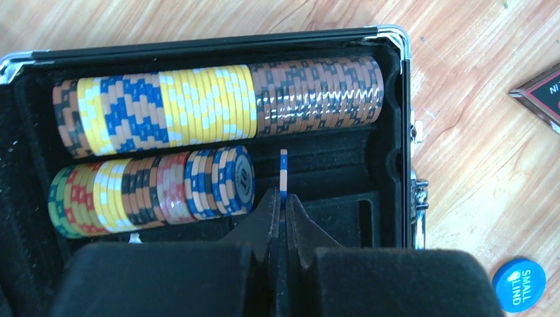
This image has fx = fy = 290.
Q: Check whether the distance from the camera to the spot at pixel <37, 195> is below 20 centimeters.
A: Yes.
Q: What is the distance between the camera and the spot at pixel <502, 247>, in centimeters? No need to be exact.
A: About 24 centimeters.
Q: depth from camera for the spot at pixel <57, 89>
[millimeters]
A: About 132 millimeters.
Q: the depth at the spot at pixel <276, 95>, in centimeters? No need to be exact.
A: About 14 centimeters.
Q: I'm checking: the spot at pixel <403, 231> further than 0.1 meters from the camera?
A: Yes.
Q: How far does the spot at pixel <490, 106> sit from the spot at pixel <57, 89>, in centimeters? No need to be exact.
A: About 28 centimeters.
